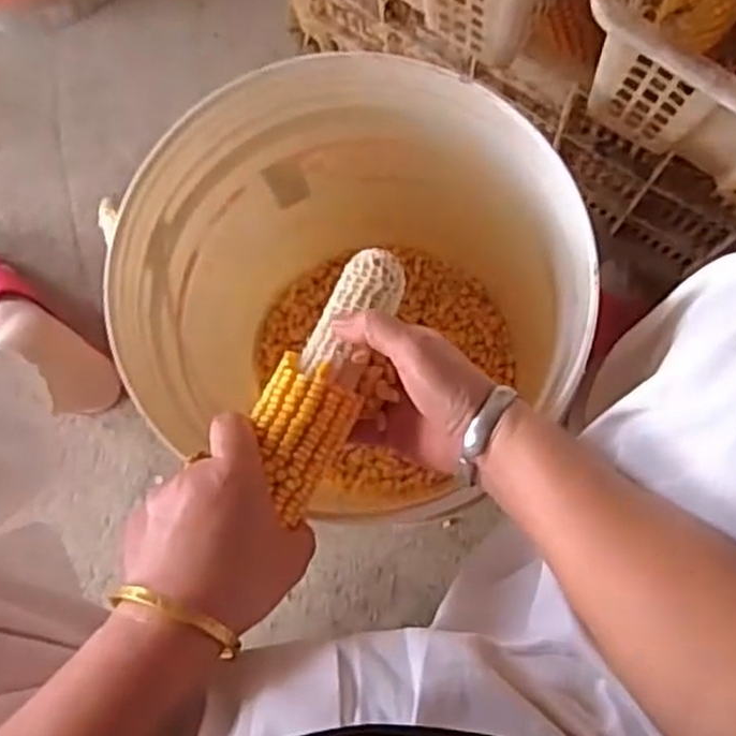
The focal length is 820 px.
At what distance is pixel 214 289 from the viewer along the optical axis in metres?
0.693

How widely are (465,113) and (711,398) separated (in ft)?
0.844

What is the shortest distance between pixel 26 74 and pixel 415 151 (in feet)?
1.623

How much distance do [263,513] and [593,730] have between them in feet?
0.636

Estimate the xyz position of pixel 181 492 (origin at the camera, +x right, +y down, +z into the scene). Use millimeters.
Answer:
(-89, 63, 426)

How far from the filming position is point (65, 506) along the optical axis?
0.885 meters

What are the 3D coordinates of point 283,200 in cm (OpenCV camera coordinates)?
(-6.4, -13.8, 69.9)

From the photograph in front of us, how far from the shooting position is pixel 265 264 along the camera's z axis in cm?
79.6

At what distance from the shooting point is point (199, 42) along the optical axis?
89.4 centimetres

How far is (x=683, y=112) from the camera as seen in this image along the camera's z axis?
491 millimetres

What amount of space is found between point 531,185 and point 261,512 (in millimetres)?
282

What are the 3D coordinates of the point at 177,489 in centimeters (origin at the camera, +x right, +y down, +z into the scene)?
(-9.1, 6.2, 42.8)

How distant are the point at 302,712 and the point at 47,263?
66.9cm

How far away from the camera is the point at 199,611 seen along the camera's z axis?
388mm

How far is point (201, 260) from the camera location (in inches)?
25.62

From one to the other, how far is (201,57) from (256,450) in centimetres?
59.7

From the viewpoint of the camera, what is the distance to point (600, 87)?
1.733 feet

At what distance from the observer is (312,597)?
839 mm
